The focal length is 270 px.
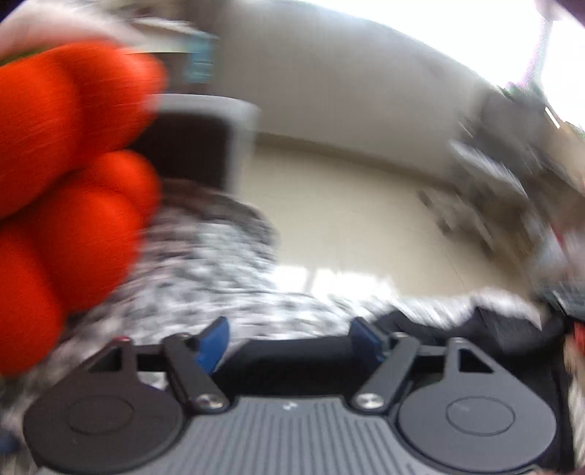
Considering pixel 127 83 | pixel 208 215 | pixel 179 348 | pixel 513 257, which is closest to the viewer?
pixel 179 348

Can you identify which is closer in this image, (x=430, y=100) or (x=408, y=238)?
(x=408, y=238)

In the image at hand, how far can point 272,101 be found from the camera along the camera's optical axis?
171.4cm

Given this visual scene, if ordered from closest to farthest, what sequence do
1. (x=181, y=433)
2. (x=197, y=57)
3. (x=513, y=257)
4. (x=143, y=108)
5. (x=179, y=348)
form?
(x=181, y=433) → (x=179, y=348) → (x=143, y=108) → (x=197, y=57) → (x=513, y=257)

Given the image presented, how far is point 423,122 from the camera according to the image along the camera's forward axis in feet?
5.846

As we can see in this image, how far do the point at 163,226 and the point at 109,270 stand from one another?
0.139 metres

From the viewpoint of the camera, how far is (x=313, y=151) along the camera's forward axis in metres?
1.953

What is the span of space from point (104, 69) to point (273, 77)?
181.7 cm

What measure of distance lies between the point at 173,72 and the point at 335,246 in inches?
56.24

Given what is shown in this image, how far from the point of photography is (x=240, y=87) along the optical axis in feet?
5.352

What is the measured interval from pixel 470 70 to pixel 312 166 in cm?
161.9

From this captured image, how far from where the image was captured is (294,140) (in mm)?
1896

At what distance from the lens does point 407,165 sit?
2028 millimetres

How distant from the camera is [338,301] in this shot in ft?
1.076

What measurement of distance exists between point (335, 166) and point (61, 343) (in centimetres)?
188.6

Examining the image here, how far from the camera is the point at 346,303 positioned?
0.325 meters

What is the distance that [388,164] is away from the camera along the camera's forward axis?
202.0cm

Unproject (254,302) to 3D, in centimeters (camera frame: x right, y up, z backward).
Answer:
(-3.6, -4.8, -28.5)

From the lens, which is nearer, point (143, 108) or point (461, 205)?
point (143, 108)

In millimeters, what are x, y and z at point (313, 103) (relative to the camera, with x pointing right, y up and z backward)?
(174, 1097, -1729)

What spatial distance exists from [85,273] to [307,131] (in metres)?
1.957

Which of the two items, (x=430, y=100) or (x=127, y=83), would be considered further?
(x=430, y=100)

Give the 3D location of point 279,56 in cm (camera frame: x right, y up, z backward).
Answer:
(-6.6, 136.4, -149.6)
